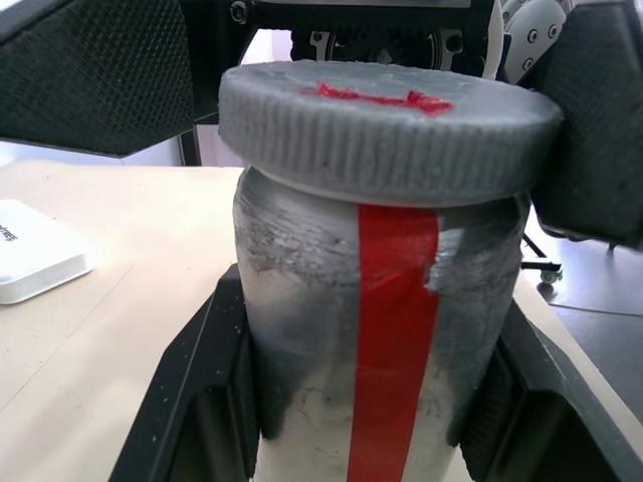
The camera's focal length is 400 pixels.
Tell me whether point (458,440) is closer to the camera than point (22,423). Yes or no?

yes

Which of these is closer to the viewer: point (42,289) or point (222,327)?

point (222,327)

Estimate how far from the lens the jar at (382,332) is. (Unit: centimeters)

5.5 centimetres

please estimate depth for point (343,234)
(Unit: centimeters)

5.4 centimetres

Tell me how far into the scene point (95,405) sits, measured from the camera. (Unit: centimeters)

24.9 centimetres

